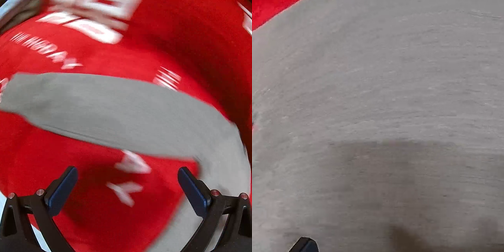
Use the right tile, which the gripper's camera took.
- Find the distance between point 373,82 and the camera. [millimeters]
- 189 mm.
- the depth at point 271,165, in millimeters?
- 196 mm.
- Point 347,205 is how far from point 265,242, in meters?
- 0.088 m.
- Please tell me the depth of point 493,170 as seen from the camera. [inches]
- 5.9 in.
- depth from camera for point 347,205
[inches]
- 6.6 in.
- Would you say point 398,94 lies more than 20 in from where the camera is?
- No.
